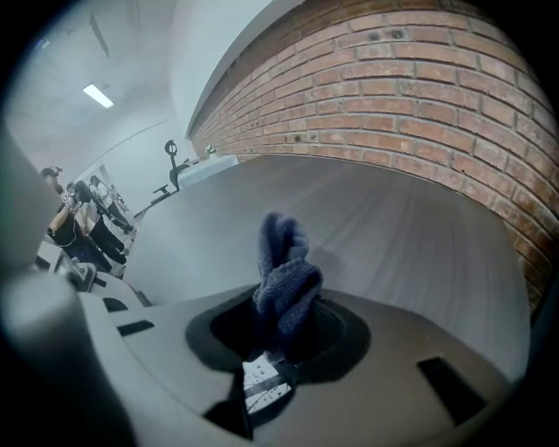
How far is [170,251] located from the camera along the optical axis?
242 millimetres

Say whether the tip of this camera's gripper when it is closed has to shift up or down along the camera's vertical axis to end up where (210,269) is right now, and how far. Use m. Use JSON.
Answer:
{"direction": "down", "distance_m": 0.024}

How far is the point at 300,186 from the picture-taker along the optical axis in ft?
1.164

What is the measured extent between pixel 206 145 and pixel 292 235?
8.321 feet

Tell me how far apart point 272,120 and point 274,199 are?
0.608 metres

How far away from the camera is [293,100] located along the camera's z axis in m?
0.473

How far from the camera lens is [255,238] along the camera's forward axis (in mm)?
228

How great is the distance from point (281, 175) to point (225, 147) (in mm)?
1281

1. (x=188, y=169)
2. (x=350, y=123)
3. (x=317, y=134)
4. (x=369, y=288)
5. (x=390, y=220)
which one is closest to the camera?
(x=369, y=288)

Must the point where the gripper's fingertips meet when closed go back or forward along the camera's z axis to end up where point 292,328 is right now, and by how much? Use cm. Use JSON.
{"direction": "back", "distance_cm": 3.2}

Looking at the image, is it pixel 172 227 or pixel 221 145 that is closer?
pixel 172 227

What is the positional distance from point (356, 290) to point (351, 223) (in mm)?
118

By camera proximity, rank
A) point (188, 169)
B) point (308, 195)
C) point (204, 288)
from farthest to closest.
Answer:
point (188, 169)
point (308, 195)
point (204, 288)

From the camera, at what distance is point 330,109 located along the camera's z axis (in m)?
0.392

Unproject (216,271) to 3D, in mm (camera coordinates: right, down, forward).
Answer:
(-96, 78, 186)

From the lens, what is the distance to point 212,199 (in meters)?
0.408

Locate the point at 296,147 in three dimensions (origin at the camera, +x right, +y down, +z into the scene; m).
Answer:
(0.094, -0.383, 0.624)

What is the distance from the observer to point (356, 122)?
1.160ft

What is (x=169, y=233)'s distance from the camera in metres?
0.303

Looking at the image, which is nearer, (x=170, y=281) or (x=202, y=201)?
(x=170, y=281)

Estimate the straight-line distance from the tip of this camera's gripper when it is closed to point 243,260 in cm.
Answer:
10.1

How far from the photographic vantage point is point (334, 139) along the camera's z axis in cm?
45.2

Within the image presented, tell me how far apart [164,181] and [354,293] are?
4451mm

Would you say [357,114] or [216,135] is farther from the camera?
[216,135]

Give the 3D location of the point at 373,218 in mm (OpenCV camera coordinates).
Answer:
(170, -5, 207)

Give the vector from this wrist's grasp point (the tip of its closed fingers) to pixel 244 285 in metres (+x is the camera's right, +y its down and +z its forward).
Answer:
(-0.039, 0.032, 0.056)

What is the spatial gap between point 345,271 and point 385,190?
0.822 ft
